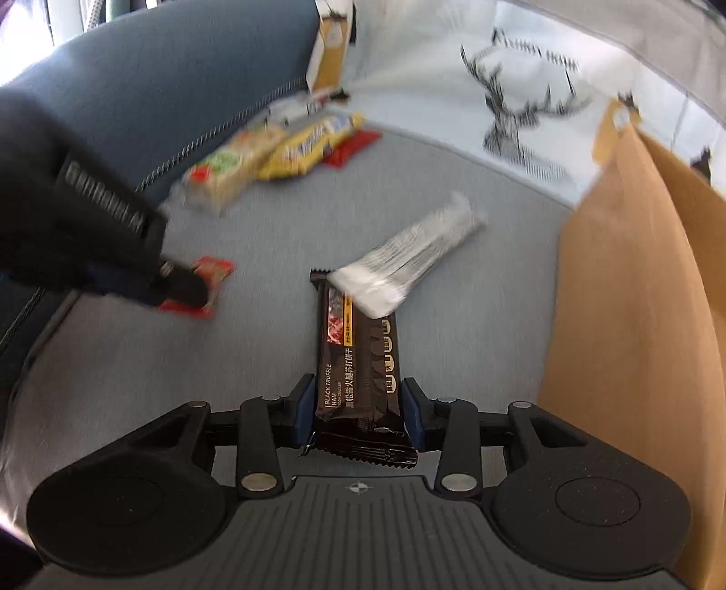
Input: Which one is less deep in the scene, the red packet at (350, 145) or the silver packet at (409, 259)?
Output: Pretty sure it's the silver packet.
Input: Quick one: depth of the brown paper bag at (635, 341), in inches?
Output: Looks like 4.2 in.
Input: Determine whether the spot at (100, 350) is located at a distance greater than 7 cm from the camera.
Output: Yep.
